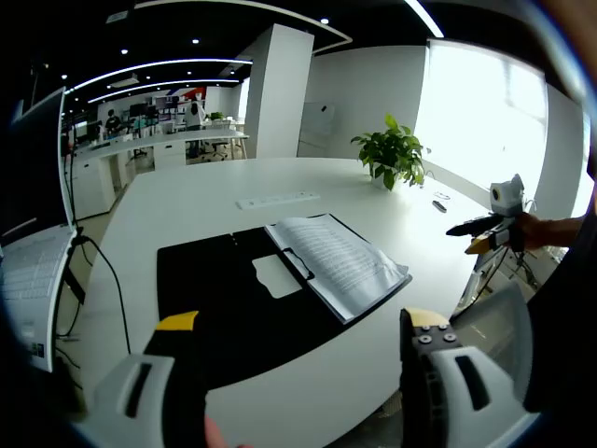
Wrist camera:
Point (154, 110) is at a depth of 10.6 ft.
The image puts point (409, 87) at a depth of 6.1 ft.
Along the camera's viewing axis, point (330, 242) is 1.5 ft out.
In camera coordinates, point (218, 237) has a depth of 1.4 ft.
